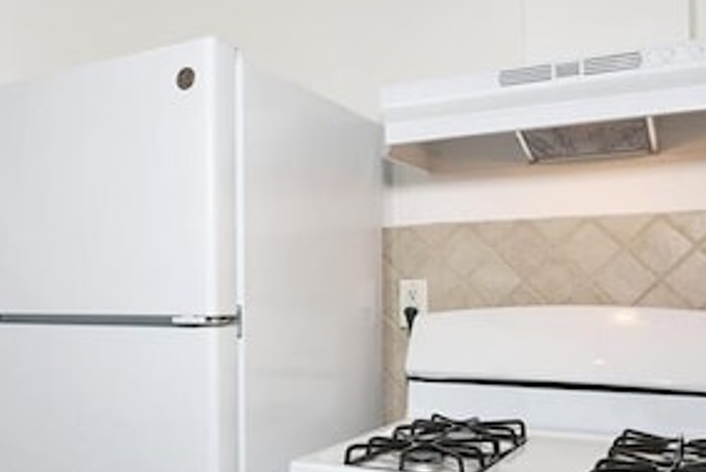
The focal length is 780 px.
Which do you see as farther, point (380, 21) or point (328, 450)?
point (380, 21)

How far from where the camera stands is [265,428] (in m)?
1.49

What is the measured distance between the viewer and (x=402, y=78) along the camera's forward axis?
2234mm

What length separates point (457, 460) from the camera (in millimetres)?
1441

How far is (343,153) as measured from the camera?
1.91 m

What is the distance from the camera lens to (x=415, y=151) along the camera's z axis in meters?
1.86

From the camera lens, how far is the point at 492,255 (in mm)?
2079

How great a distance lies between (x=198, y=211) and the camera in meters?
1.38

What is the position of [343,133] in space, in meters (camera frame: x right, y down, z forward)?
(-0.03, -0.24, 1.92)

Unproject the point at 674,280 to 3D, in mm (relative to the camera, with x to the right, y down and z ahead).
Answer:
(727, 110, 1898)

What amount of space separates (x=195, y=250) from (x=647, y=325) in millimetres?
1033

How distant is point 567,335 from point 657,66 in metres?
0.66

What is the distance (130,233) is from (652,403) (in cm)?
118

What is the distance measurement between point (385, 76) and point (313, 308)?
828 millimetres

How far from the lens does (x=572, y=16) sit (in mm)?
1949

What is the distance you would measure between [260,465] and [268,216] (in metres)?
0.49

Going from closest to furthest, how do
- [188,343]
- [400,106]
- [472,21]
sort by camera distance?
[188,343], [400,106], [472,21]

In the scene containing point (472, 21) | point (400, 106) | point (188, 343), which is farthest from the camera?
point (472, 21)

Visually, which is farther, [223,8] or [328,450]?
[223,8]

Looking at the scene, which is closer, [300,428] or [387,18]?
[300,428]

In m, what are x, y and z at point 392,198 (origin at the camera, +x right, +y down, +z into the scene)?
(0.10, -0.10, 2.21)

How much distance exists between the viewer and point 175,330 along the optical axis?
1.38 m

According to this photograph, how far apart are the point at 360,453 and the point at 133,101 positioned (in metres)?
0.82
